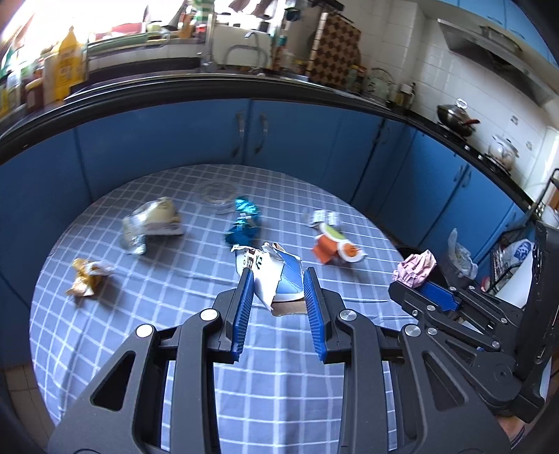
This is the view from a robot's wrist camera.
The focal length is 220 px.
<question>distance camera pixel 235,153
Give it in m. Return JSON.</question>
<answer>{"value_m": 0.497}</answer>
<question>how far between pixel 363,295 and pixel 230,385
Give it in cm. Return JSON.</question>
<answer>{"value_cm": 20.1}</answer>
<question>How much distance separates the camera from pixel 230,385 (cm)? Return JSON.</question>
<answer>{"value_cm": 15.6}</answer>
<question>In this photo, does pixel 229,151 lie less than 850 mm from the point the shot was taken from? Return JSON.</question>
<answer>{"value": true}</answer>
